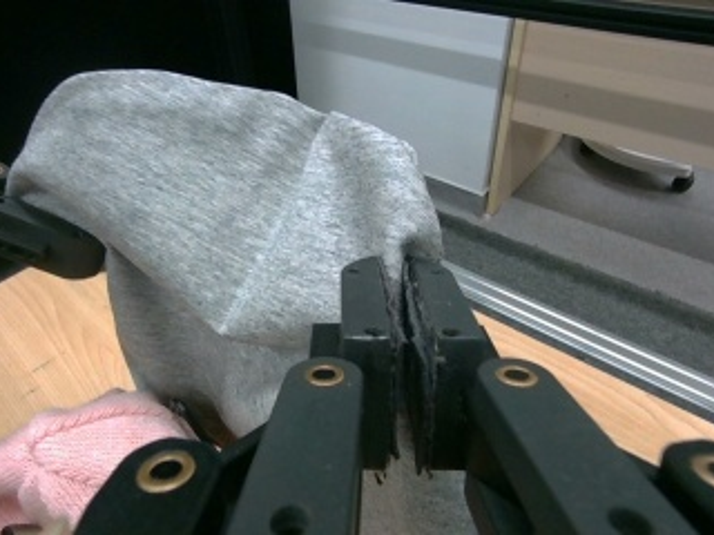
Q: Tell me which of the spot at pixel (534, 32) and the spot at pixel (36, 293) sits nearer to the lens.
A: the spot at pixel (36, 293)
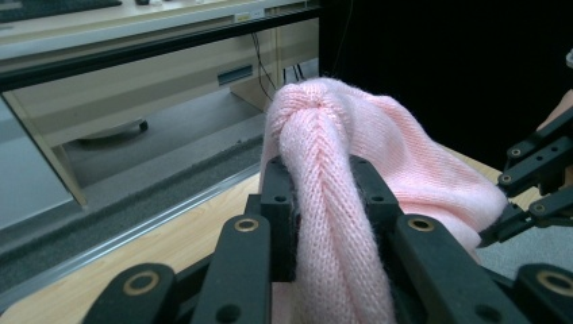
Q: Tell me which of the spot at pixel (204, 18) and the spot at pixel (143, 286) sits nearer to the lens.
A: the spot at pixel (143, 286)
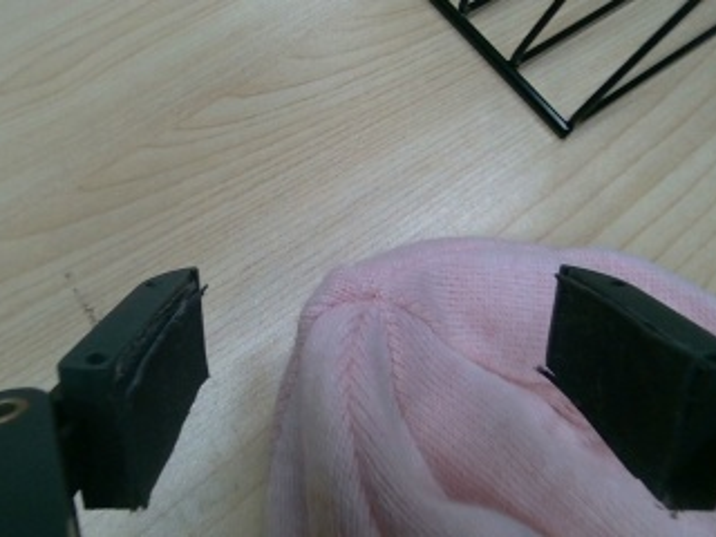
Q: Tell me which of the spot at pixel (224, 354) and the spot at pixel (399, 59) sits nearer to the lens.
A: the spot at pixel (224, 354)
